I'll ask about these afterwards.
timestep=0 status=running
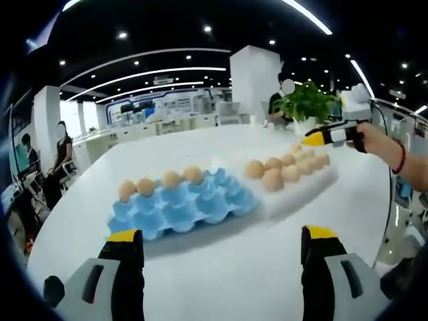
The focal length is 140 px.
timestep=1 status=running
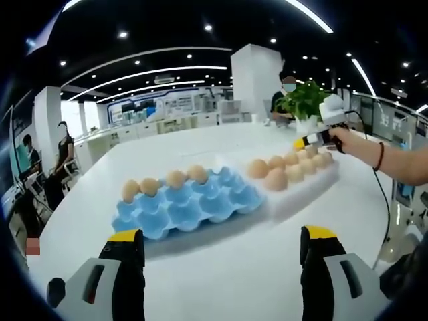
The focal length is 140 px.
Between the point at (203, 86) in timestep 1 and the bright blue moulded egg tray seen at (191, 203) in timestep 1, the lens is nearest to the bright blue moulded egg tray seen at (191, 203) in timestep 1.
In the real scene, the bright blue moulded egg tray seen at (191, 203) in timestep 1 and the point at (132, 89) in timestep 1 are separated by 699.5 centimetres, point to point.
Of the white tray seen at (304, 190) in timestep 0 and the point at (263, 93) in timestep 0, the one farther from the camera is the point at (263, 93) in timestep 0.
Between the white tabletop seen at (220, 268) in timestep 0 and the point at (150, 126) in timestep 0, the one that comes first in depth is the white tabletop seen at (220, 268) in timestep 0.
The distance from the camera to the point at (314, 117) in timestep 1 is 68.4 centimetres.
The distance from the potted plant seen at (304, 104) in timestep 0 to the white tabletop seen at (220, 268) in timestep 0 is 81.8 centimetres.
